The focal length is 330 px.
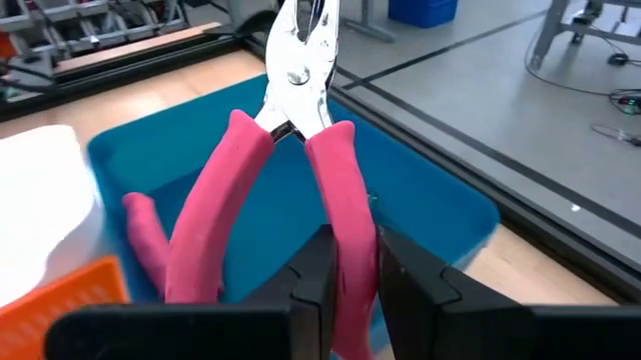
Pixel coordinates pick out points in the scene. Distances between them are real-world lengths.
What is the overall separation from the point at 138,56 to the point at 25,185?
33.0 centimetres

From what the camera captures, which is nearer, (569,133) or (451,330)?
(451,330)

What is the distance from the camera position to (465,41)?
2.629 m

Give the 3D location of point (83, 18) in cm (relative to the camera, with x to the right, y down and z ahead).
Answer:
(-119.8, -82.6, 161.7)

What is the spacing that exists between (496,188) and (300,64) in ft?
0.710

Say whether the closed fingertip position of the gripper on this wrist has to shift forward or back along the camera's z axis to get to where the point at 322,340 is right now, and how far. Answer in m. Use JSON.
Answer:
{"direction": "back", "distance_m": 0.048}

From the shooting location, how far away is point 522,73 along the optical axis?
2.186m

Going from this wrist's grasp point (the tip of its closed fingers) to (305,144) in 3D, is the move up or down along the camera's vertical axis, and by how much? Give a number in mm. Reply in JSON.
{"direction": "up", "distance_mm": 31}

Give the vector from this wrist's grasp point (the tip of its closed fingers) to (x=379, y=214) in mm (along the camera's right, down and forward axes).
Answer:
(37, 8, 158)

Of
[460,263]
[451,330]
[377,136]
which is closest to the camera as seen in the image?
[451,330]

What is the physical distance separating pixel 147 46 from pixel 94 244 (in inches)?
20.10

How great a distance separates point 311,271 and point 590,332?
0.048 meters

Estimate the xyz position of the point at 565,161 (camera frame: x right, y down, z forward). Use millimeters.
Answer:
(1166, -98, 1534)

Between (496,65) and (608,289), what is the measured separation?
2.499 metres

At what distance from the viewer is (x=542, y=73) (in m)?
2.181

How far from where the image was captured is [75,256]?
7.15 inches

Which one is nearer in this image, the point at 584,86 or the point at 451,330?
the point at 451,330

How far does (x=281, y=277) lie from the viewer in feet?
0.224

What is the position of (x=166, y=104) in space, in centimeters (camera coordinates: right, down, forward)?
(-20.6, -10.4, 43.1)

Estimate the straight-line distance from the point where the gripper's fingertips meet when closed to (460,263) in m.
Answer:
0.100

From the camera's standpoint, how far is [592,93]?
76.66 inches

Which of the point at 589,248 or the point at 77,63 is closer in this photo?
the point at 589,248

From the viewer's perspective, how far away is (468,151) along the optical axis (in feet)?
5.335

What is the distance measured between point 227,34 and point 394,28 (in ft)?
9.094

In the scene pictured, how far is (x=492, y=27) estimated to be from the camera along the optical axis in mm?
2821

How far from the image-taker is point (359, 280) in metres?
0.096

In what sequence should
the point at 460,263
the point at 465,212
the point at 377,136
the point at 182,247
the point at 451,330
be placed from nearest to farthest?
the point at 451,330 → the point at 182,247 → the point at 460,263 → the point at 465,212 → the point at 377,136
